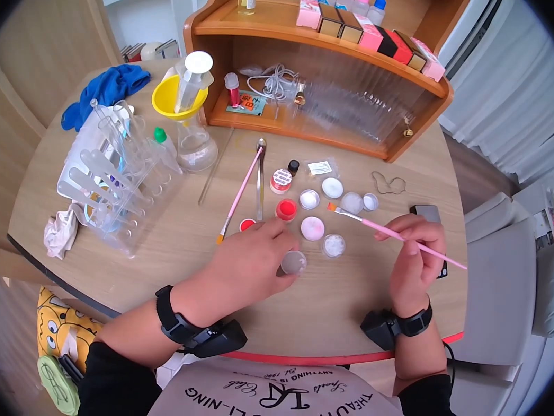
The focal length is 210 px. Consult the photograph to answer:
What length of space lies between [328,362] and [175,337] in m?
0.212

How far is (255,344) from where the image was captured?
245 mm

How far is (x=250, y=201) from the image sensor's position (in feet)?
1.009

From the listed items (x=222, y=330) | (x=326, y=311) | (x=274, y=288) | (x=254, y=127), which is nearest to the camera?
(x=222, y=330)

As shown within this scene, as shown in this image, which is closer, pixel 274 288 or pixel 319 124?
pixel 274 288

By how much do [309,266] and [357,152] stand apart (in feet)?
0.702

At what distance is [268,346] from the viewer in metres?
0.246

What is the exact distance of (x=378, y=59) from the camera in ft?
0.601

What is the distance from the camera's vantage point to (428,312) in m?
0.204

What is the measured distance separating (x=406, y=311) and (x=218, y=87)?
45.9cm

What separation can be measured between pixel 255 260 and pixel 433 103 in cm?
32.0

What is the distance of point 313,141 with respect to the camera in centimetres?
35.8

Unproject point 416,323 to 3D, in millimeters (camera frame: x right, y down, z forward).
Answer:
(177, 146, 198)

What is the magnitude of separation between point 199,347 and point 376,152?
0.407 meters

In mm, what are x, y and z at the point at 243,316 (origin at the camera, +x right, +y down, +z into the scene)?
(-45, 147, 259)

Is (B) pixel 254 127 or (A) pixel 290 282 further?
(B) pixel 254 127

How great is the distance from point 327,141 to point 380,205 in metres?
0.143

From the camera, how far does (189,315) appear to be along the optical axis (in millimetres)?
174

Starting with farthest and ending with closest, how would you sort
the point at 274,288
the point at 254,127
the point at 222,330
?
the point at 254,127
the point at 274,288
the point at 222,330

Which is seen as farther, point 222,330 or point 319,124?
point 319,124

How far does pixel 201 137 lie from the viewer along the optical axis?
30.1cm

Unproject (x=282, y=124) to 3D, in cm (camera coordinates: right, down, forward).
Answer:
(1.0, -14.6, 35.3)

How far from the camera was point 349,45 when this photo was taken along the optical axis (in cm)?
19.0
